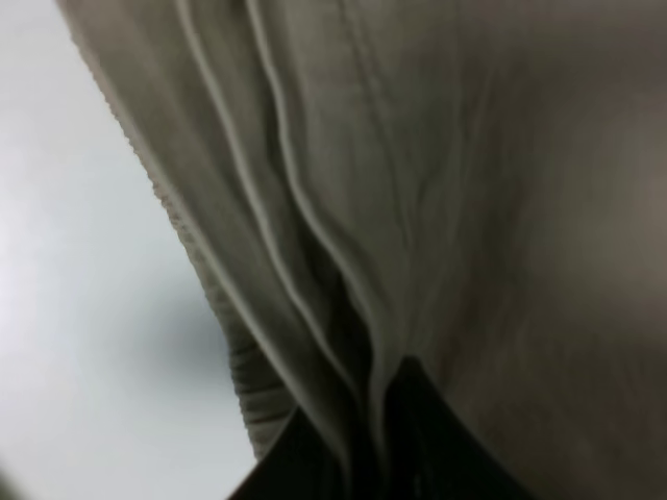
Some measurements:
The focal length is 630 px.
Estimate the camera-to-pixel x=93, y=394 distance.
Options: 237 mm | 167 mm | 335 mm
167 mm
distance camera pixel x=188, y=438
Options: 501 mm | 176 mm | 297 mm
176 mm
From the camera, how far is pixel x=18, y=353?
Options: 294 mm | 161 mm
161 mm
